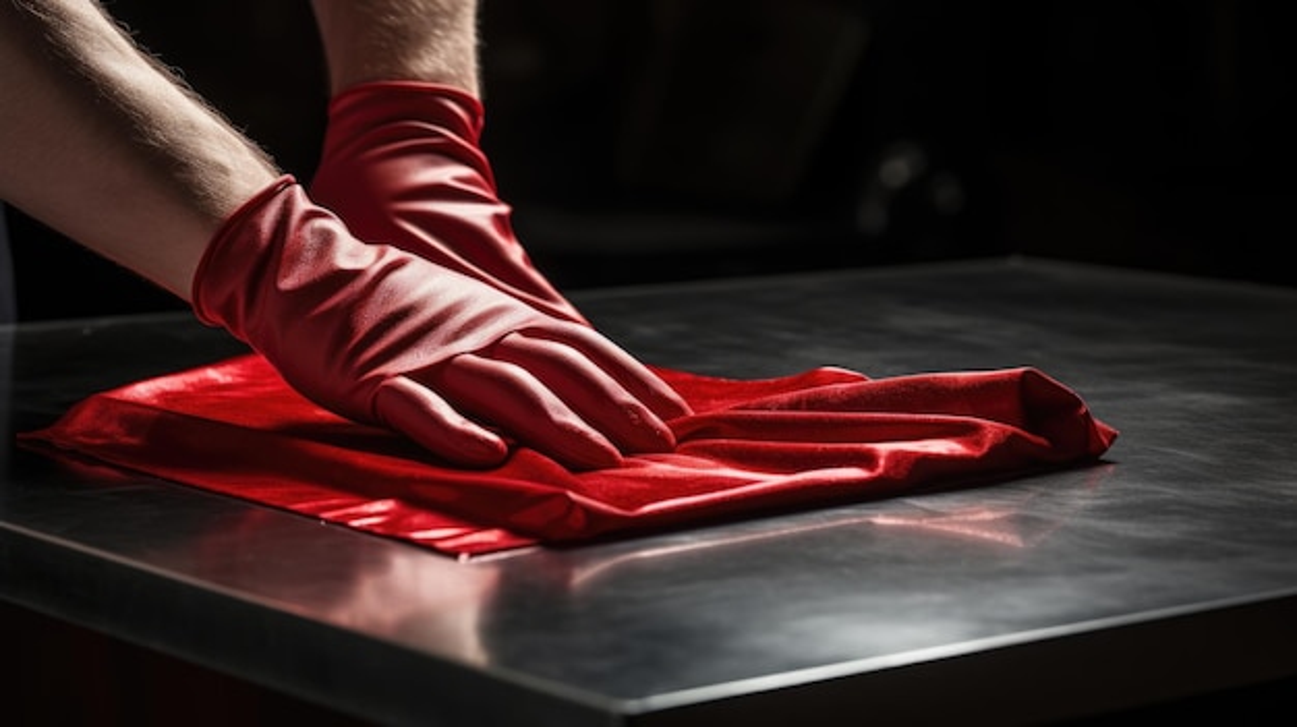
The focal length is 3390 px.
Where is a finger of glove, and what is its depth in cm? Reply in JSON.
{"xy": [523, 411], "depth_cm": 140.1}
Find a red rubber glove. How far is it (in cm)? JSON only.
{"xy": [421, 342], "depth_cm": 144.5}
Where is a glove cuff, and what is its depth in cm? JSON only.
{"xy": [235, 259], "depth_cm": 147.0}
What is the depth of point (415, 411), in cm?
140.1
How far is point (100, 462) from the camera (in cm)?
146.3
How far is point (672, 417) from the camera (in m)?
1.48
